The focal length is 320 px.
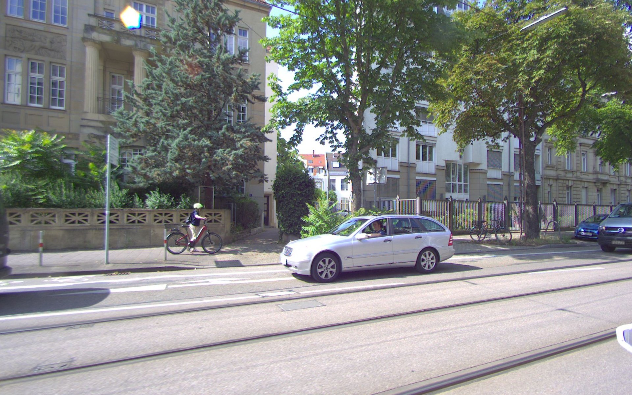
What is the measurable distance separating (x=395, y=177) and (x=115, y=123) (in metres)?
18.7

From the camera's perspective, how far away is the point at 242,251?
1158 centimetres

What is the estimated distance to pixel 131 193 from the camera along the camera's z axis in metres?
14.6

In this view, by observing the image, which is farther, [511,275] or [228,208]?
[228,208]

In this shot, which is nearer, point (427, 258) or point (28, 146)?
point (427, 258)

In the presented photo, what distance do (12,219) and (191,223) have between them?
18.3 ft

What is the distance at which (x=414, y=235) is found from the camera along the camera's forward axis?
7875mm

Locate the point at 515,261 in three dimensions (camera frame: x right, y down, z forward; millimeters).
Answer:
(5731, 1722, 9439)

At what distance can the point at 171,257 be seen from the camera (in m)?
10.0

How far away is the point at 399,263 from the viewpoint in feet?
25.4

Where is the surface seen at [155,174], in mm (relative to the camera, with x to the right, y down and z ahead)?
(-6242, -934, 12384)

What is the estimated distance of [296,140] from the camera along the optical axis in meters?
13.3

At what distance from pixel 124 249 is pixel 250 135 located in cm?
616

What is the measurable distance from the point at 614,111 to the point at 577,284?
18.2 m

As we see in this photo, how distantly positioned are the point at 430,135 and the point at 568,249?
15671 mm

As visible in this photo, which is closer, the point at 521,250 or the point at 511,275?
the point at 511,275

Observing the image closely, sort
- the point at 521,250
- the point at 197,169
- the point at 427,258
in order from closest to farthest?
the point at 427,258, the point at 197,169, the point at 521,250

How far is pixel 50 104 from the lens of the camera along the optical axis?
16070 millimetres

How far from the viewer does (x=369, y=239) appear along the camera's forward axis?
7382 millimetres

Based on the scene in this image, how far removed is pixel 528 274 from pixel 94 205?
14.0 metres

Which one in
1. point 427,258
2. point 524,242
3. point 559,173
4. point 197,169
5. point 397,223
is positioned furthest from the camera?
point 559,173

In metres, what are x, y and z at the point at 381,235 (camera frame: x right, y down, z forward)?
(1.49, 0.80, 7.59)

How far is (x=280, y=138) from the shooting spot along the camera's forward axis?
43.8 metres
